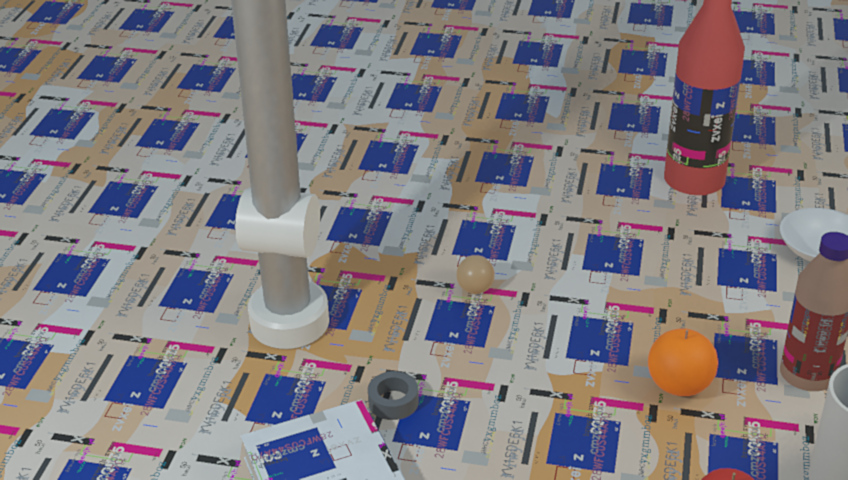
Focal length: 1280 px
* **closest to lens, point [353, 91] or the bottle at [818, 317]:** the bottle at [818, 317]
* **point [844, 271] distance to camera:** 1.22 m
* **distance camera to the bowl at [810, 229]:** 1.50 m
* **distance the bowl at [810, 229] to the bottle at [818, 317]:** 0.28 m
